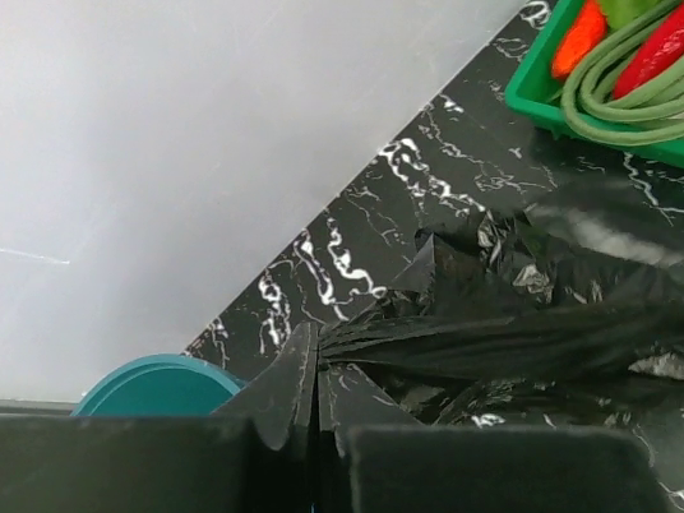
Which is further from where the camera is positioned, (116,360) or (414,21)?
(116,360)

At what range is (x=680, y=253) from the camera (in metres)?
0.42

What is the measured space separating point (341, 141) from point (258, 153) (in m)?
0.10

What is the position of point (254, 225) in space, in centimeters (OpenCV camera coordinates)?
(-10.6, -3.8, 60.2)

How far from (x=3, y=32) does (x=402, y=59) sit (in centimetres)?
36.9

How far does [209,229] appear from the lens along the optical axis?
56.9 cm

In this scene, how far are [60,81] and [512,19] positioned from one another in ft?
1.58

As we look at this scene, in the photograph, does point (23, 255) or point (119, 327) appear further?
point (119, 327)

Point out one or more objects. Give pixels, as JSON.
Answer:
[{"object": "bag", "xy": [526, 327]}]

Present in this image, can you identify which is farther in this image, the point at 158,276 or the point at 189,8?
the point at 158,276

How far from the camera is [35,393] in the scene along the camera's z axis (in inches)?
23.56

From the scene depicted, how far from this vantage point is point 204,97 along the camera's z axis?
45.4 centimetres

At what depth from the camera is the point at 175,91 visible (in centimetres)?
43.6

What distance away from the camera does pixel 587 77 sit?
0.46 meters

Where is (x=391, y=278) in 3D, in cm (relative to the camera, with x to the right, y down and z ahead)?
(5.5, 2.5, 56.3)

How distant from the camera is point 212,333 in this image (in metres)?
0.68

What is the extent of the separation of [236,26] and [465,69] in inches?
11.43

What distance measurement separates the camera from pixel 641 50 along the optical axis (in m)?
0.43
